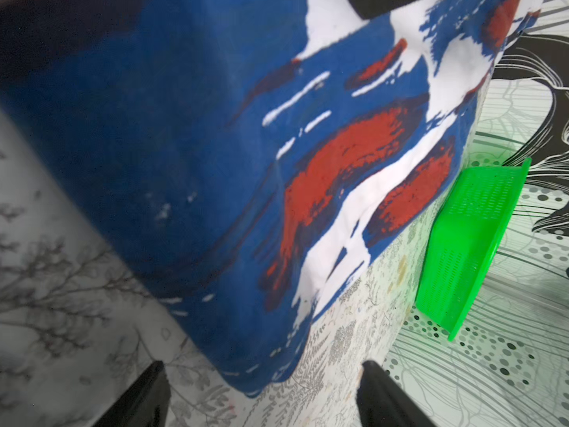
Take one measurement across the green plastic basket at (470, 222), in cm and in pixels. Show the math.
Actual size ≈ 34.4 cm
Opposite edges: (429, 317), (496, 167)
Size in pixels = √((496 - 429)² + (317 - 167)²) = 164 px
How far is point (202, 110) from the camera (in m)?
0.065
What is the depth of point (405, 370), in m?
0.644
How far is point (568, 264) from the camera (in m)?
0.610
